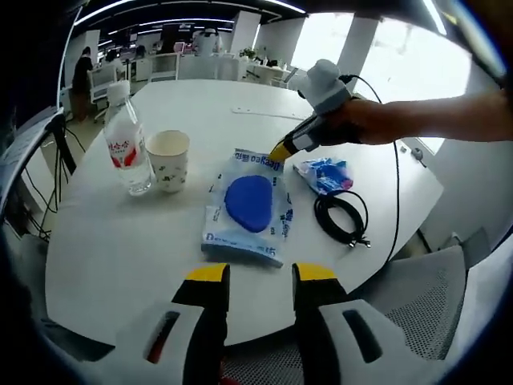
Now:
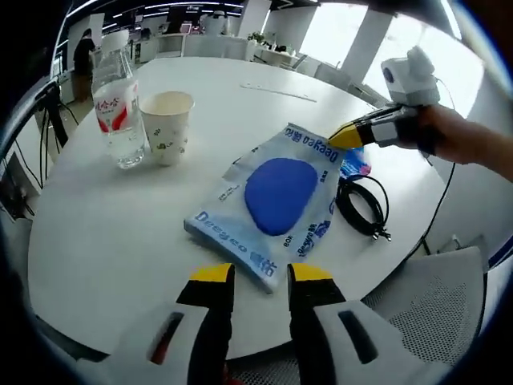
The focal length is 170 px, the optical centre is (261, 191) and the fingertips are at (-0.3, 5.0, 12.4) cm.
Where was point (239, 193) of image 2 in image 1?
[223, 211]
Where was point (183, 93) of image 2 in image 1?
[180, 132]
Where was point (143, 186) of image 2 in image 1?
[152, 210]
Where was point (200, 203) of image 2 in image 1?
[201, 223]
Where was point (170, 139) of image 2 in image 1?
[173, 173]
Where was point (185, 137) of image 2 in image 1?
[185, 170]
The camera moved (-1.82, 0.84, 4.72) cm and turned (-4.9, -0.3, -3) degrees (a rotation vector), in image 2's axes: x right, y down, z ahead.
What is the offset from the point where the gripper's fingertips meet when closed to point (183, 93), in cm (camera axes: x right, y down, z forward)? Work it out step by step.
Same point in image 1: (180, 132)
Lens distortion: too large to triangulate
Depth ≈ 17.3 cm
Right of the camera ≈ -10.0 cm
Down from the camera ≈ -12.5 cm
Offset = (right, down, depth) - fingertips = (-10.0, -12.5, 17.3) - (-0.3, 5.0, 12.4) = (-9.7, -17.5, 4.9) cm
Is that point where the fingertips would close? no
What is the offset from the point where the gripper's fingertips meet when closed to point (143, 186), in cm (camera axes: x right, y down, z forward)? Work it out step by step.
Same point in image 1: (152, 210)
Lens distortion: too large to triangulate
Depth ≈ 16.9 cm
Right of the camera ≈ -14.3 cm
Down from the camera ≈ -0.6 cm
Offset = (right, down, depth) - fingertips = (-14.3, -0.6, 16.9) - (-0.3, 5.0, 12.4) = (-14.0, -5.6, 4.5) cm
Is that point where the fingertips would close? no
